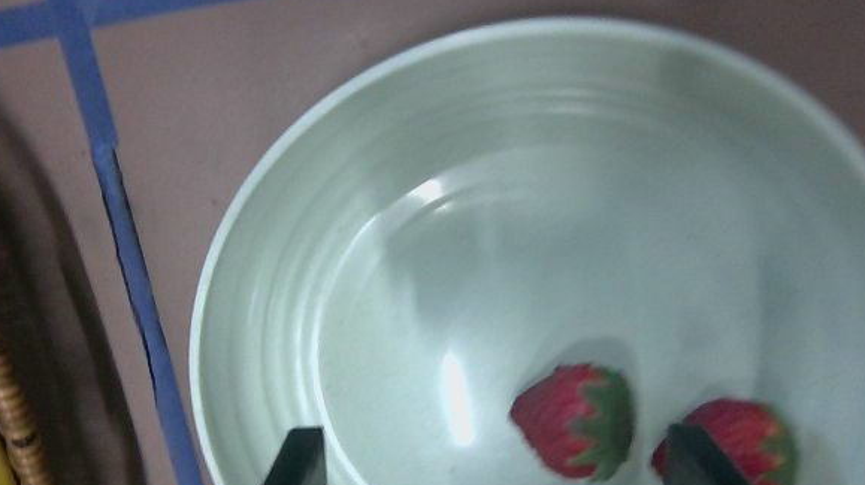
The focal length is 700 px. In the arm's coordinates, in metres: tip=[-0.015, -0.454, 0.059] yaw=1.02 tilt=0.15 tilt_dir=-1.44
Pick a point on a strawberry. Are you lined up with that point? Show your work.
Strawberry: at (574, 415)
Going straight down, the gripper lands at: (507, 367)
Offset right in the picture ≈ 0.019 m
Offset up in the picture ≈ -0.002 m
Picture right, in the arm's axes = (cos(yaw), sin(yaw)) = (cos(1.02), sin(1.02)) = (0.523, 0.852)
Picture up, in the arm's axes = (-sin(yaw), cos(yaw)) = (-0.852, 0.523)
Move = offset right × picture right + offset up × picture up = 0.019 × (0.523, 0.852) + (-0.002) × (-0.852, 0.523) = (0.012, 0.015) m
Target = tip + move = (-0.015, -0.454) + (0.012, 0.015) = (-0.003, -0.439) m
Distance to move = √(0.012² + 0.015²) = 0.019 m
Lined up (within 0.02 m)? 0.019 < 0.02, so yes
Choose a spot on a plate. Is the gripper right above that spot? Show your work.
Plate: at (531, 196)
Going straight down, the gripper lands at: (507, 367)
Offset right in the picture ≈ 0.007 m
Offset up in the picture ≈ 0.052 m
Picture right, in the arm's axes = (cos(yaw), sin(yaw)) = (cos(1.02), sin(1.02)) = (0.523, 0.852)
Picture up, in the arm's axes = (-sin(yaw), cos(yaw)) = (-0.852, 0.523)
Move = offset right × picture right + offset up × picture up = 0.007 × (0.523, 0.852) + 0.052 × (-0.852, 0.523) = (-0.041, 0.033) m
Target = tip + move = (-0.015, -0.454) + (-0.041, 0.033) = (-0.056, -0.421) m
Distance to move = √((-0.041)² + 0.033²) = 0.053 m
Lined up (within 0.02 m)? 0.053 ≥ 0.02, so no
